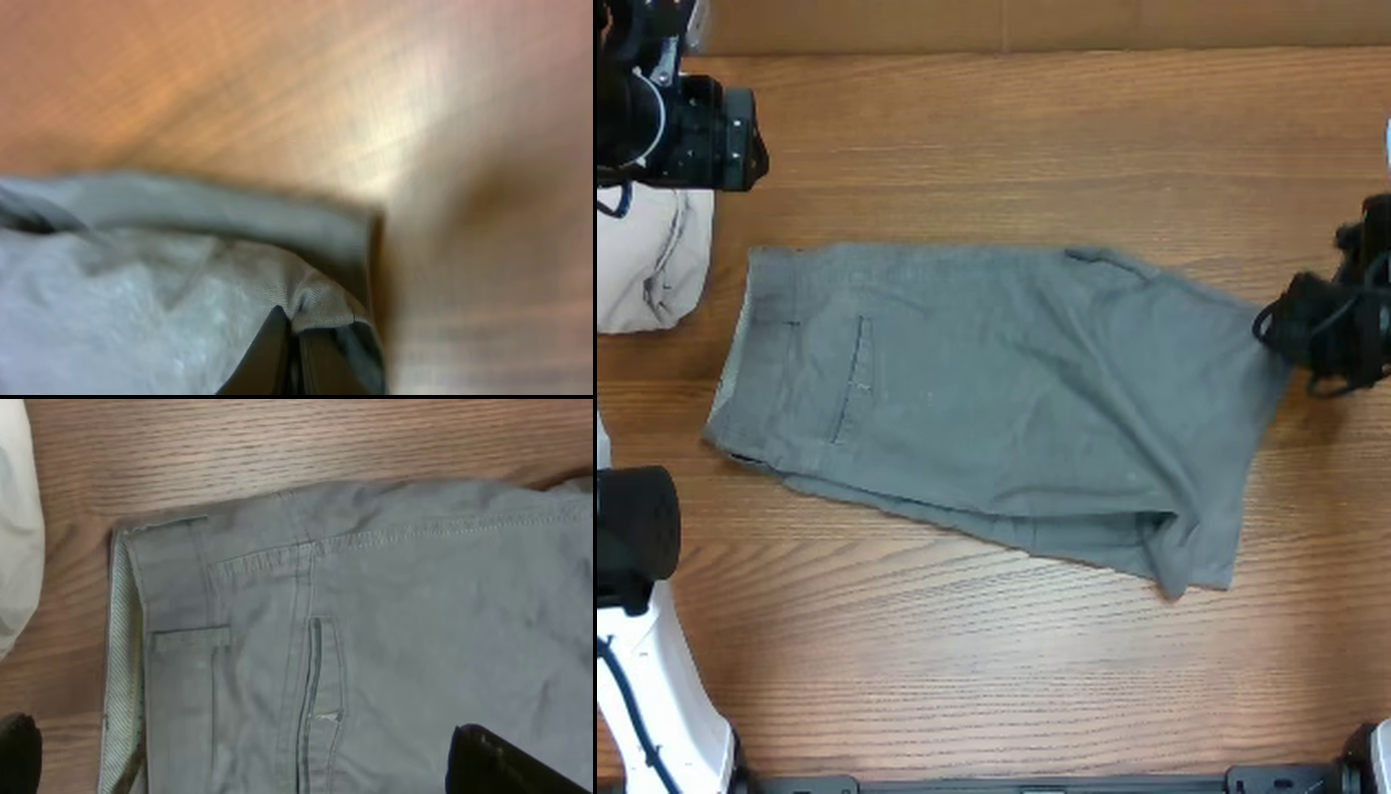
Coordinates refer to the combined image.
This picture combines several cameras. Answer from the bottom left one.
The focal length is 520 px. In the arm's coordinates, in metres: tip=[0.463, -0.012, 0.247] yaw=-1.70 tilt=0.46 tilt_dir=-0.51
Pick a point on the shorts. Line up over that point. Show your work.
Shorts: pixel (423, 656)
Going straight down, the gripper lands at: (176, 598)
Gap right in the picture: about 0.174 m
Gap up in the picture: about -0.041 m
Picture right, in the arm's axes = (cos(yaw), sin(yaw)) = (cos(-1.70), sin(-1.70)) = (-0.129, -0.992)
Picture up, in the arm's axes = (-sin(yaw), cos(yaw)) = (0.992, -0.129)
Move = gap right * picture right + gap up * picture up = 0.174 * (-0.129, -0.992) + (-0.041) * (0.992, -0.129) = (-0.063, -0.167) m
New position = tip + move = (0.463, -0.012) + (-0.063, -0.167) = (0.400, -0.179) m
Length of the move = sqrt((-0.063)^2 + (-0.167)^2) = 0.178 m
Lined up before moving (within 0.02 m)? 0.178 >= 0.02, so no
